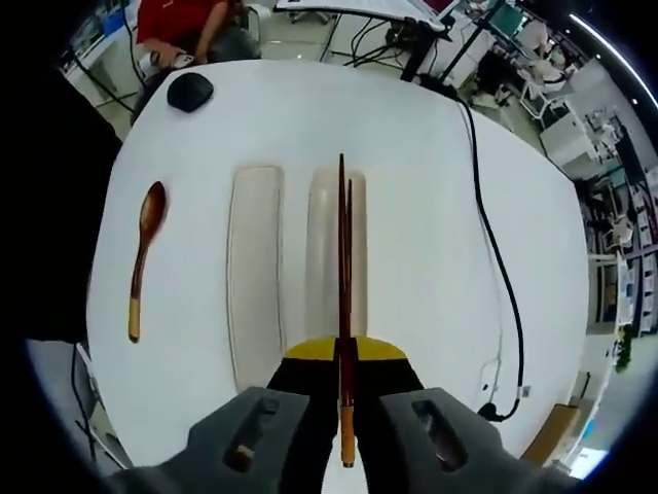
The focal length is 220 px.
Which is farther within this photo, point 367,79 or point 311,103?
point 367,79

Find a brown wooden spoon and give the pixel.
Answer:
[143, 256]

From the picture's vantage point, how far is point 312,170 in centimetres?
22.6

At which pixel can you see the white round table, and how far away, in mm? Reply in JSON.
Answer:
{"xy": [411, 144], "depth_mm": 260}

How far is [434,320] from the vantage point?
0.700 ft

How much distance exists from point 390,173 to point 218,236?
0.660ft

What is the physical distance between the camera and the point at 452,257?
0.23 m

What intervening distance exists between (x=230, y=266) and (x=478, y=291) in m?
0.29

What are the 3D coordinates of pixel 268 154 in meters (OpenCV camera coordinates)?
(-0.080, -0.097, 0.222)

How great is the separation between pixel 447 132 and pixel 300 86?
234 mm

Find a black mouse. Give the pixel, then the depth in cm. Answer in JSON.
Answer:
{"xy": [189, 92], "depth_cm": 19.9}

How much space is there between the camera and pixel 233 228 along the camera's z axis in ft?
0.65

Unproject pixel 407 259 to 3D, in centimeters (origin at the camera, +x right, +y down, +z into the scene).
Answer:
(7.2, 2.0, 22.3)

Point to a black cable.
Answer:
(494, 237)

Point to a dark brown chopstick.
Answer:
[340,256]

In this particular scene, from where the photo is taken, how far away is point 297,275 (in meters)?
0.20

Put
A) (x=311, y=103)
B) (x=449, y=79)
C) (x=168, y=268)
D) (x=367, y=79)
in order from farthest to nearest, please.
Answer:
(x=449, y=79) > (x=367, y=79) > (x=311, y=103) > (x=168, y=268)

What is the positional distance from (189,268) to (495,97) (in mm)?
2497

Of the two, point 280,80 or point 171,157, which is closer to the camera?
point 171,157

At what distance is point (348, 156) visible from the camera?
23.8cm

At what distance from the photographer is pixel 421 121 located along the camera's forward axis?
276 millimetres

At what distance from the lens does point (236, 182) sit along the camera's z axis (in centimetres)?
20.9
